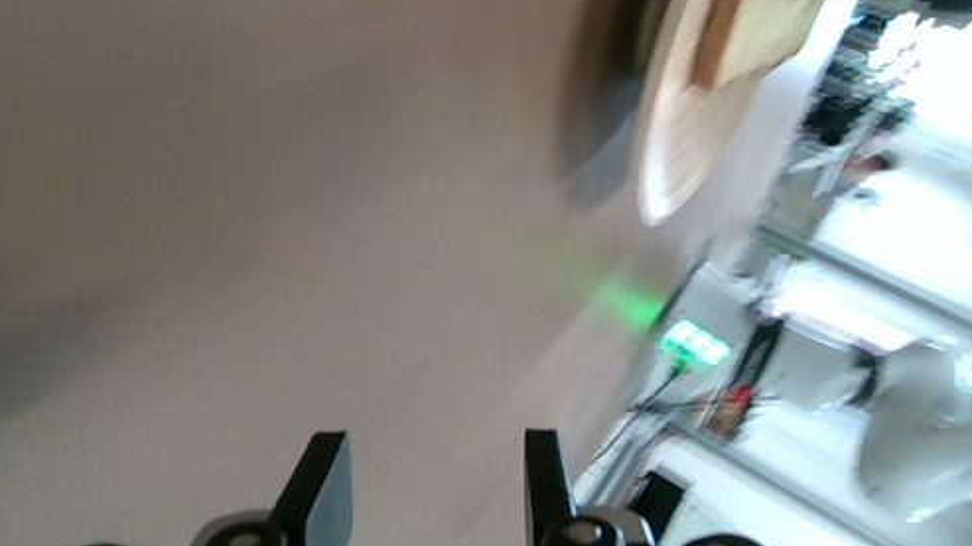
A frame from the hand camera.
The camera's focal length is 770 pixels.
In the tool frame, the up-or-down offset from the tool line to the bread at column 767, row 0 is 0.14 meters up.
With the gripper as reference, the bread at column 767, row 0 sits to the right.
Only counting the approach direction, the bread at column 767, row 0 is forward of the fingertip plane by 0.30 meters.
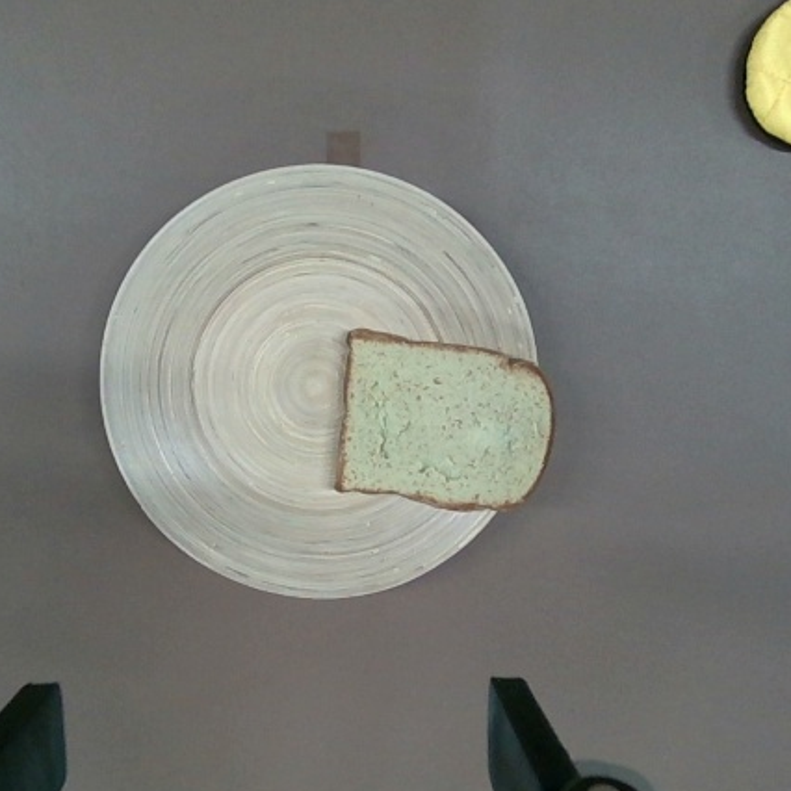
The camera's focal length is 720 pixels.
In the tool frame, the up-or-down offset from the tool line to the plate at column 225, row 398 is 0.05 meters up.
With the gripper as reference, the bread at column 444, row 422 sits to the right.
Only counting the approach direction, the bread at column 444, row 422 is forward of the fingertip plane by 0.32 meters.
